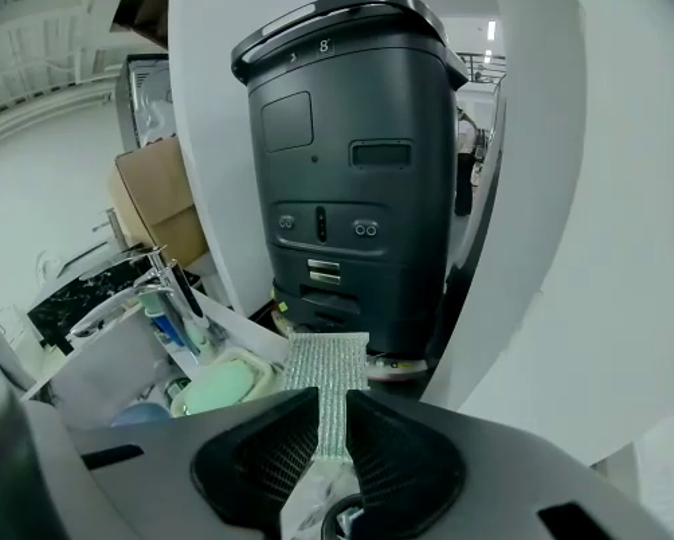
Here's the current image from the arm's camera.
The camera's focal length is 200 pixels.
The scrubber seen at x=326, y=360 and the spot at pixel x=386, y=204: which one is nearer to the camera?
the scrubber seen at x=326, y=360
